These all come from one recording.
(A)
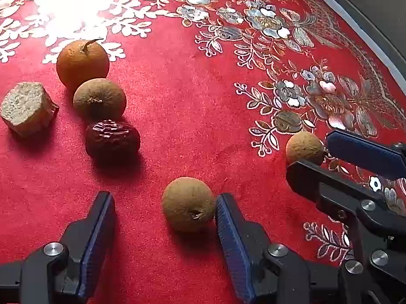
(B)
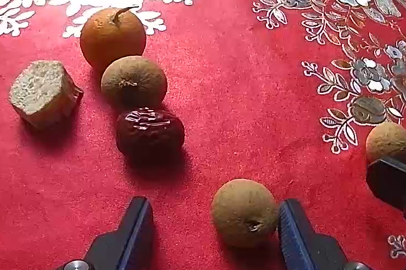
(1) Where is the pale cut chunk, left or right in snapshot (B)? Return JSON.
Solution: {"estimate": "left"}
